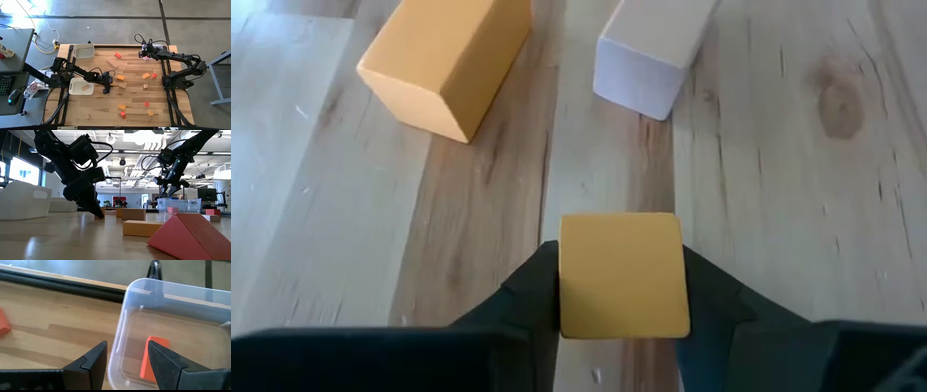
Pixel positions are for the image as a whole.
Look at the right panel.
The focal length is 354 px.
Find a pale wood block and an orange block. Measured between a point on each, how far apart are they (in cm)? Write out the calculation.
Pale wood block: at (650, 49), depth ≈ 10.7 cm
Orange block: at (445, 57), depth ≈ 10.5 cm
Difference in the image plane ≈ 6.2 cm
Depth difference = 10.7 − 10.5 = 0.2 cm
Total distance = √(difference in the image plane² + depth difference²) = √(6.2² + 0.2²) = 6.2 cm
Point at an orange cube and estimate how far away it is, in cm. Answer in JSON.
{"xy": [623, 276], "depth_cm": 8.3}
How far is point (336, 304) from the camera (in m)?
0.108
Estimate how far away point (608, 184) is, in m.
0.123
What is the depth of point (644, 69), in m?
0.112
